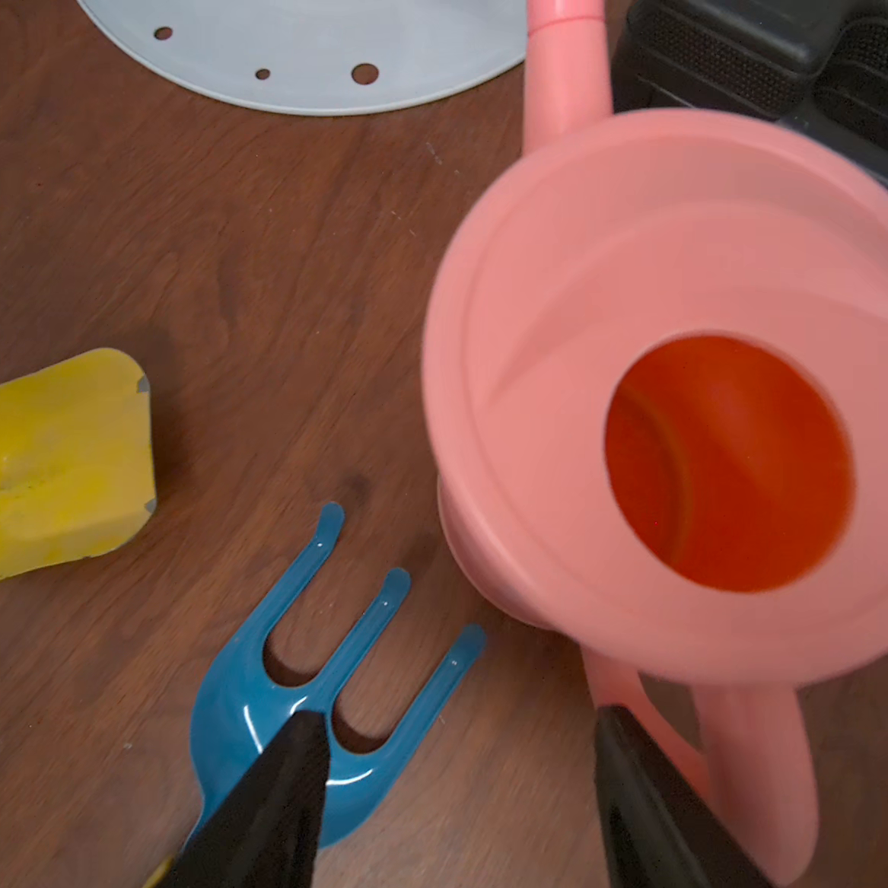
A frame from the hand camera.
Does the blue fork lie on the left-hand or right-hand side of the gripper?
Left.
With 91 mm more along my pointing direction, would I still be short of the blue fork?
No.
